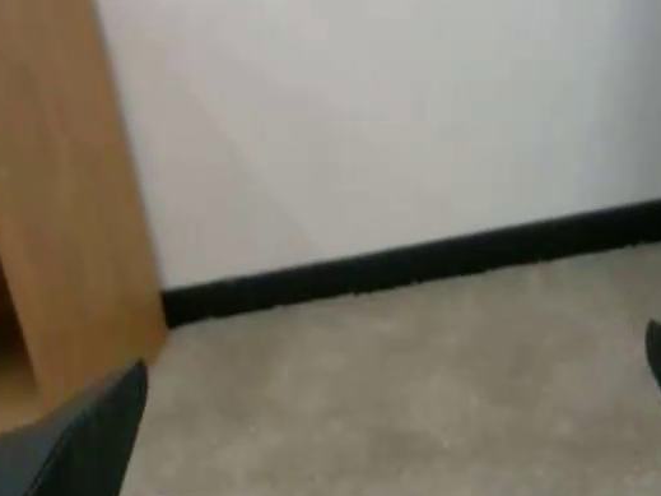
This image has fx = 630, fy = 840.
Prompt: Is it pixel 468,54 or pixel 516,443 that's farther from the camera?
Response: Pixel 468,54

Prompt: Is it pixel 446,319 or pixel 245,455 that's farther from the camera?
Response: Pixel 446,319

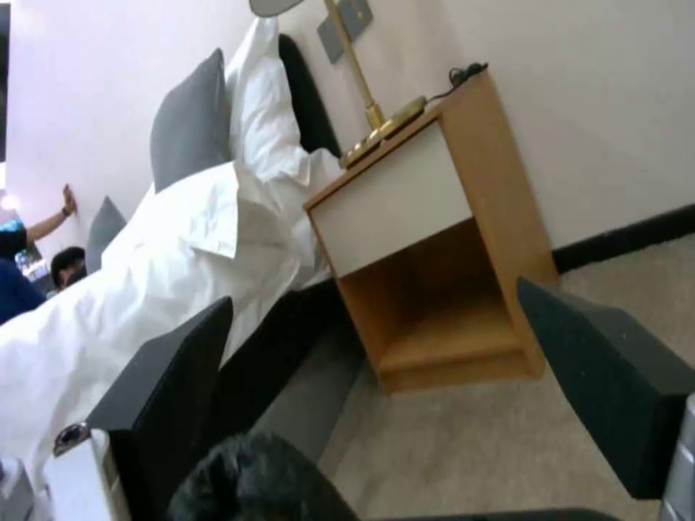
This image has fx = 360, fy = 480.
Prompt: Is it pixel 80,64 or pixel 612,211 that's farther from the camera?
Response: Pixel 80,64

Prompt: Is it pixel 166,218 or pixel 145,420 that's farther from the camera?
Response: Pixel 166,218

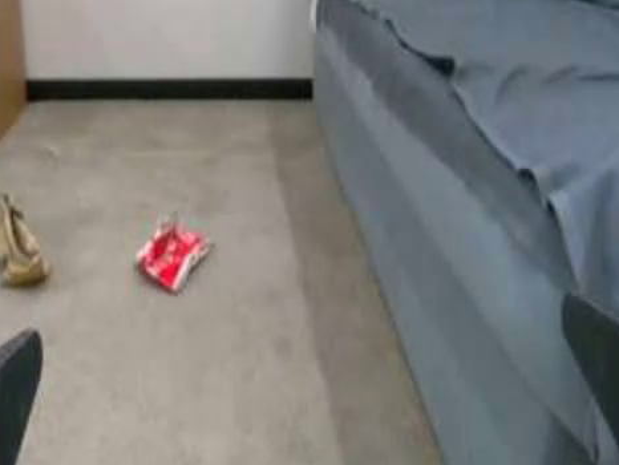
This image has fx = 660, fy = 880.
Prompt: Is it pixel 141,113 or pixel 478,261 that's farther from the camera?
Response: Pixel 141,113

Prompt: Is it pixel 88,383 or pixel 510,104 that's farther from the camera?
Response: Pixel 88,383

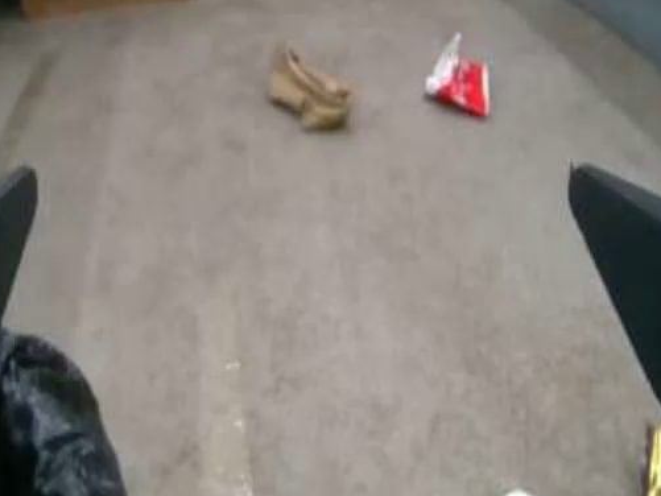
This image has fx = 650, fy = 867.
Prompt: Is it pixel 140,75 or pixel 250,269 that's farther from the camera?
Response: Pixel 140,75

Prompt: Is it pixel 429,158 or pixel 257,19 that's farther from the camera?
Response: Pixel 257,19

